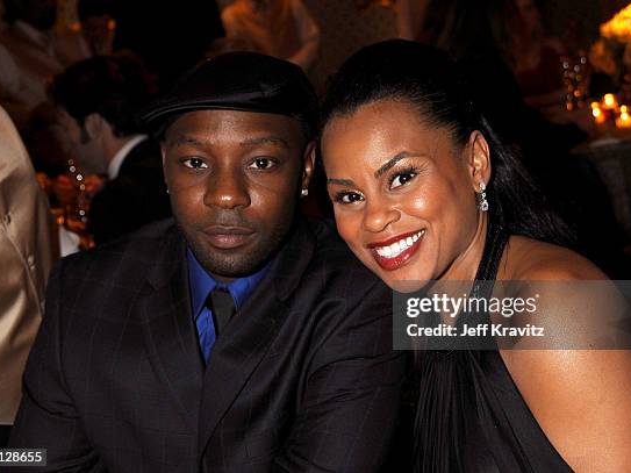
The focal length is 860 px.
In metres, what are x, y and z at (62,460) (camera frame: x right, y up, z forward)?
(-0.48, -0.43, 1.64)

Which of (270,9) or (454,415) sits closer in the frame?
(454,415)

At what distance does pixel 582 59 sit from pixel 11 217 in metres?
3.60

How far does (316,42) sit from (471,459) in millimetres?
5325

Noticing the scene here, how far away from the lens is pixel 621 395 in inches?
46.0

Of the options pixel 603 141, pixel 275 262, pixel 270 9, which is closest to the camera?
pixel 275 262

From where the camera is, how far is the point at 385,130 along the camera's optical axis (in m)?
1.38

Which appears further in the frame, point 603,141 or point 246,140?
point 603,141

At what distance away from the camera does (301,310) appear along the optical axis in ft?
5.24

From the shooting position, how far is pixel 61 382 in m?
1.64

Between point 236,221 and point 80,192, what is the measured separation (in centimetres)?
193

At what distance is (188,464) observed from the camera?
1.54m

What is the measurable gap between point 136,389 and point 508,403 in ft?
2.26

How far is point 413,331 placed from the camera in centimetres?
160

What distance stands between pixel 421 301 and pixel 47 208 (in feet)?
3.10

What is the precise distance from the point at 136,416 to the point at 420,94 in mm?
769

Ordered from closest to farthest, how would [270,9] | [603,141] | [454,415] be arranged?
1. [454,415]
2. [603,141]
3. [270,9]

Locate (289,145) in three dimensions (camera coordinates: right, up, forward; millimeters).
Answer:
(-48, 172, 1631)

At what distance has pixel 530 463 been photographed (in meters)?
1.25

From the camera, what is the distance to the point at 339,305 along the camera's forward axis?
5.24ft

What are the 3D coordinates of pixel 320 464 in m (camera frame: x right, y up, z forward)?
(0.01, -0.40, 1.50)

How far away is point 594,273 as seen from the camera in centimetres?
128

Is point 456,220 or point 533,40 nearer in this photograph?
point 456,220
